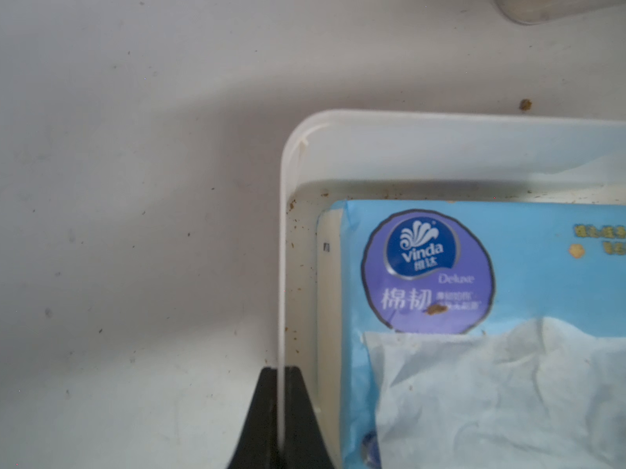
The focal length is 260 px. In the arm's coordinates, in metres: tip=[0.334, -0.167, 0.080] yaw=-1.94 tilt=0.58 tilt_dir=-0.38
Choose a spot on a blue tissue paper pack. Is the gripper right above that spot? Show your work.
Blue tissue paper pack: pixel (449, 267)
Where the gripper would land: (283, 330)
Offset right in the image ≈ 0.064 m
Offset up in the image ≈ 0.037 m
Image right, in the arm's axes = (cos(yaw), sin(yaw)) = (cos(-1.94), sin(-1.94)) = (-0.361, -0.933)
Image up, in the arm's axes = (-sin(yaw), cos(yaw)) = (0.933, -0.361)
Move = offset right * image right + offset up * image up = 0.064 * (-0.361, -0.933) + 0.037 * (0.933, -0.361) = (0.011, -0.073) m
Target = tip + move = (0.334, -0.167) + (0.011, -0.073) = (0.345, -0.240) m
Distance to move = sqrt(0.011^2 + (-0.073)^2) = 0.074 m
Lined up (within 0.02 m)? 0.074 >= 0.02, so no
